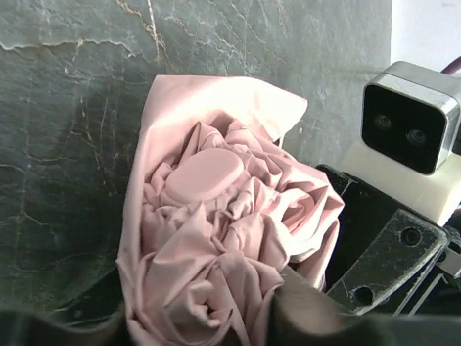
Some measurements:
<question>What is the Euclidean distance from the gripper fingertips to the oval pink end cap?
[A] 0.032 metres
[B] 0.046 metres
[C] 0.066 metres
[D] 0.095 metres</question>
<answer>[B]</answer>
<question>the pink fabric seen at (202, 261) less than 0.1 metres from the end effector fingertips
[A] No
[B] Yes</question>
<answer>[B]</answer>
